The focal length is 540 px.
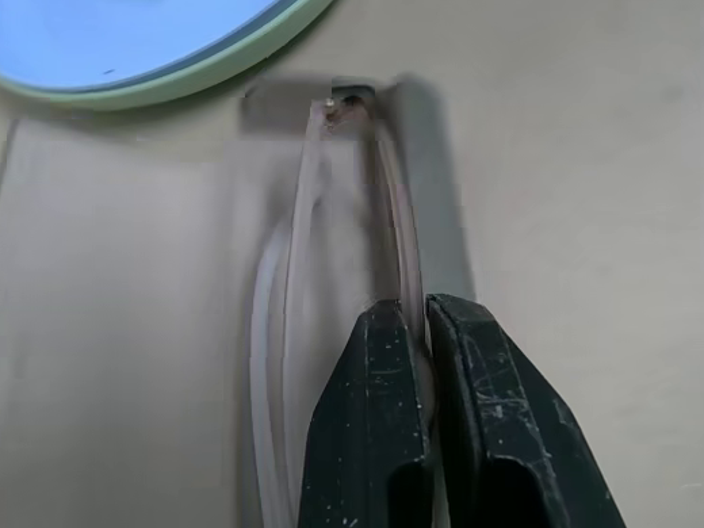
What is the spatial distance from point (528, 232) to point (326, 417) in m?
0.10

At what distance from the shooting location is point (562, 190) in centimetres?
14.9

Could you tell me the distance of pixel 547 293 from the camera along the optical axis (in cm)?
13.9

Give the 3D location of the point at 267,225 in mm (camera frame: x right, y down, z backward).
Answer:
(-21, -10, -135)

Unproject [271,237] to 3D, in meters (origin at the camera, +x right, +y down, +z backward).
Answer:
(-0.020, -0.006, -0.133)

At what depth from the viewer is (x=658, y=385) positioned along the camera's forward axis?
5.09 inches

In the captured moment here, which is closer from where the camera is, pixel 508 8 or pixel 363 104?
pixel 363 104

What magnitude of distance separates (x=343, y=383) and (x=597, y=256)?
9.8 centimetres

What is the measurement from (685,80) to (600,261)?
65 mm

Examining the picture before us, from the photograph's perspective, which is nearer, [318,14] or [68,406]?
[68,406]

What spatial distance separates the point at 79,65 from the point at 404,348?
173 millimetres

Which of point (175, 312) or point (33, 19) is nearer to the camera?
point (175, 312)

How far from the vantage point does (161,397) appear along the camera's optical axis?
13.2 cm

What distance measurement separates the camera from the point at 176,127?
0.592ft

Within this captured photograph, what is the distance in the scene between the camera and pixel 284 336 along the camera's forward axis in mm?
119

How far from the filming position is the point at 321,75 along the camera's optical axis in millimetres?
177

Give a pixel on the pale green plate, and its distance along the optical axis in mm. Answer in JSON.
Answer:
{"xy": [260, 56], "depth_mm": 179}

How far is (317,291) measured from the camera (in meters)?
0.12
